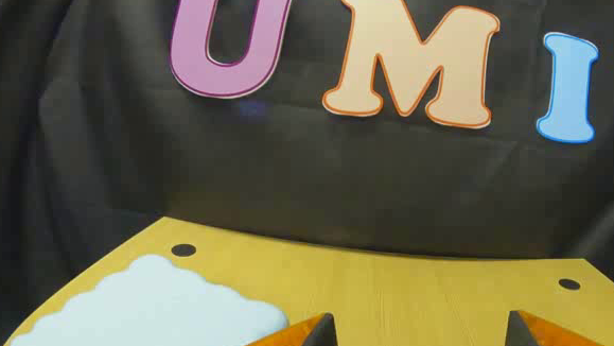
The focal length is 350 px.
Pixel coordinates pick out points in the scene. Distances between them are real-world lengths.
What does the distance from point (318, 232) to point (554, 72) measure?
1.872ft

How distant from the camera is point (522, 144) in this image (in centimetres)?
51.9

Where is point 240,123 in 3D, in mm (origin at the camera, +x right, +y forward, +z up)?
(-127, 614, 99)

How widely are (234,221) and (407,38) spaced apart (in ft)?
1.665

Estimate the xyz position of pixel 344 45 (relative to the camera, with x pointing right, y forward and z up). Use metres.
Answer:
(0.050, 0.537, 0.244)

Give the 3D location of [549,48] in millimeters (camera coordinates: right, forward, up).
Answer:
(423, 465, 272)

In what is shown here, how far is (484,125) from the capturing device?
0.518m

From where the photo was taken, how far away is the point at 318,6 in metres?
0.526

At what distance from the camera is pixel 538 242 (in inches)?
22.22

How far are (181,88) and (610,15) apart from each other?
0.877 m

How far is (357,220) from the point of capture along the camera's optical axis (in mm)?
625

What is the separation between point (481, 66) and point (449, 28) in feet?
0.316

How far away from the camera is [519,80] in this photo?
49.5cm

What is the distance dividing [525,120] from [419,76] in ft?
0.714

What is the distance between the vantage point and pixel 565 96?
0.477 metres

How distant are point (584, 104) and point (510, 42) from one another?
0.205 meters

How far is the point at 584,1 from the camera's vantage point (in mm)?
416

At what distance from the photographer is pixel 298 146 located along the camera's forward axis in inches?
23.85
